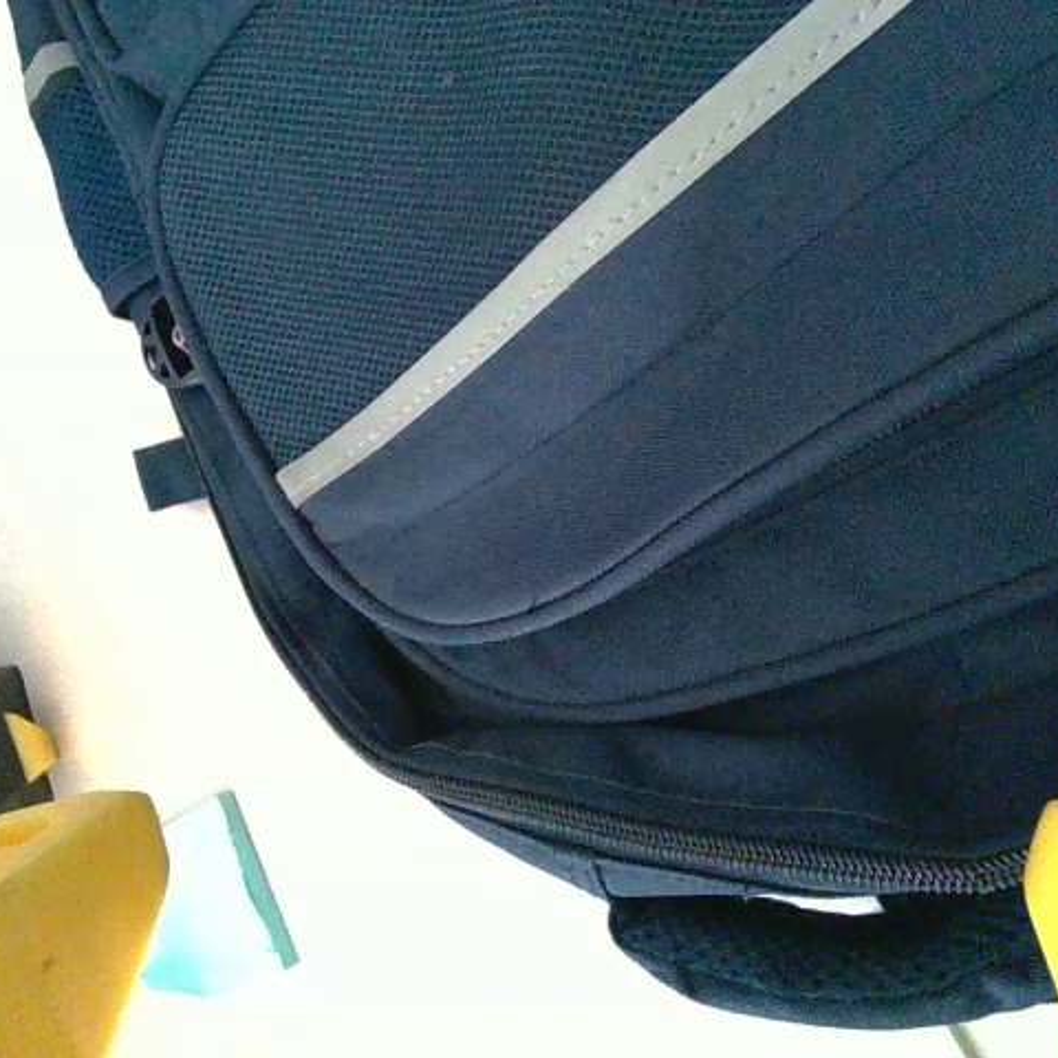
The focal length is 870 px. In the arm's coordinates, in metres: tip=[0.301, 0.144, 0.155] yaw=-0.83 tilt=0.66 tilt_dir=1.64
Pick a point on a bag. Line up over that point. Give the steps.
Bag: pixel (737, 419)
Going straight down, the gripper lands at: (811, 686)
Offset right in the image ≈ -0.010 m
Offset up in the image ≈ 0.048 m
Image right, in the arm's axes = (cos(yaw), sin(yaw)) = (cos(-0.83), sin(-0.83)) = (0.675, -0.738)
Image up, in the arm's axes = (-sin(yaw), cos(yaw)) = (0.738, 0.675)
Move = offset right × image right + offset up × image up = -0.010 × (0.675, -0.738) + 0.048 × (0.738, 0.675) = (0.029, 0.040) m
New position = tip + move = (0.301, 0.144) + (0.029, 0.040) = (0.330, 0.184) m
Length of the move = √(0.029² + 0.040²) = 0.049 m
Lined up before moving (within 0.02 m)? 0.049 ≥ 0.02, so no
